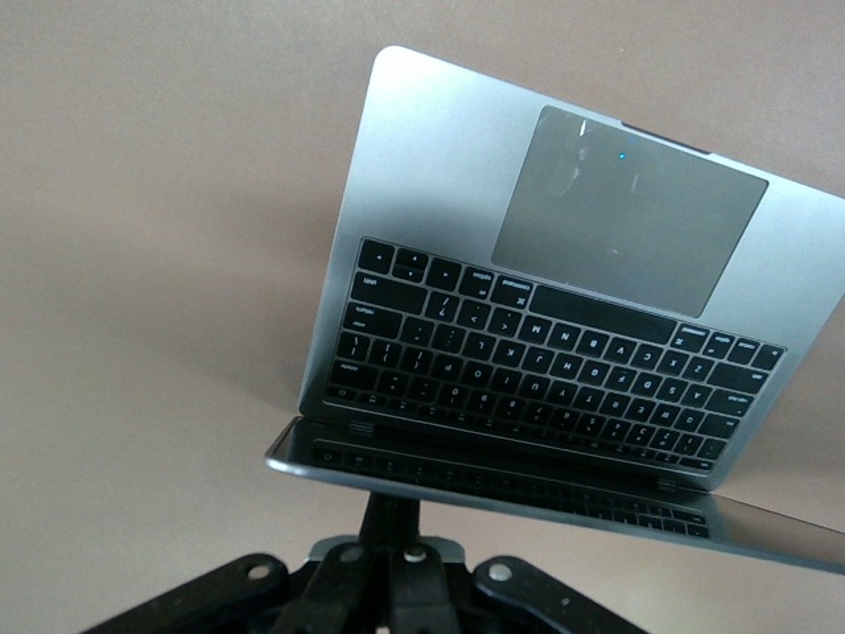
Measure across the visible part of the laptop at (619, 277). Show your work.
Actual span ≈ 20.1 cm
Edges: (553, 519), (659, 136)
Apparent span = √((659 - 553)² + (519 - 136)²) = 397 px
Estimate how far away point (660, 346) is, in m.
0.312
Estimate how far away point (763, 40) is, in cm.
25.2
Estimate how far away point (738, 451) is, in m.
0.354
